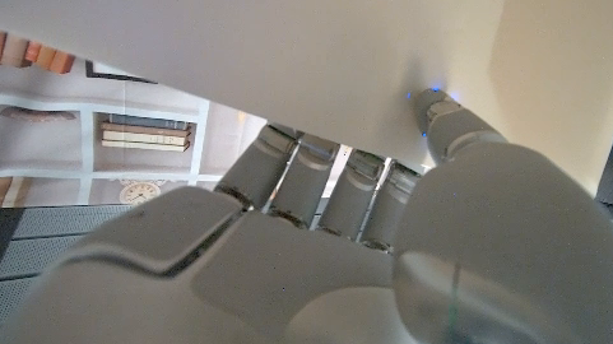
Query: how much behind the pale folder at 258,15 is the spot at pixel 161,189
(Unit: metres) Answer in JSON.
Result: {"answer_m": 0.641}
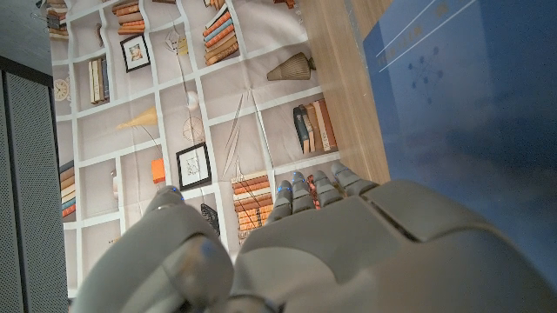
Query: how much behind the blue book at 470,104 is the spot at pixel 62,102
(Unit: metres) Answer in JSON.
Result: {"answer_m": 0.563}
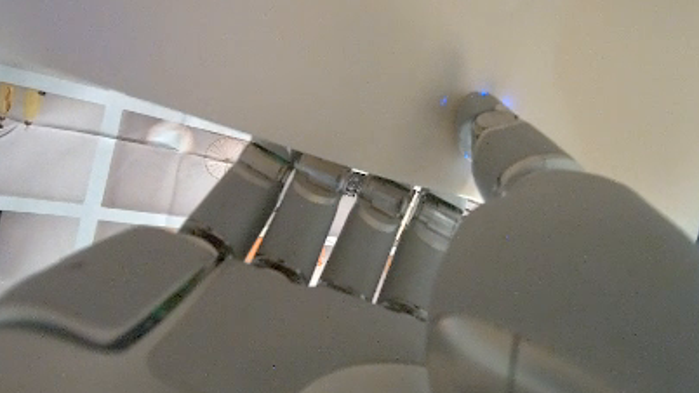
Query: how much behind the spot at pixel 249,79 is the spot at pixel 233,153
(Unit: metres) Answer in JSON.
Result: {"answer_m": 0.478}
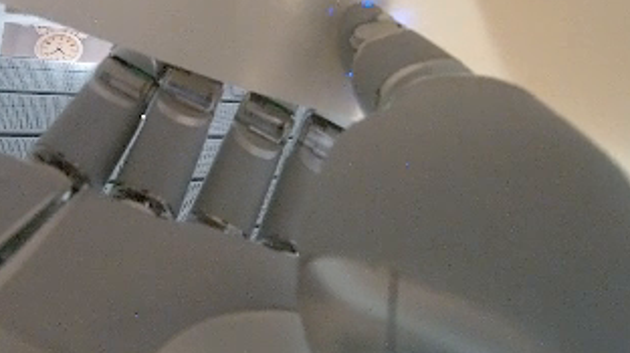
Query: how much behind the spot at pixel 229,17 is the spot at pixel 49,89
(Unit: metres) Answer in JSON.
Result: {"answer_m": 1.426}
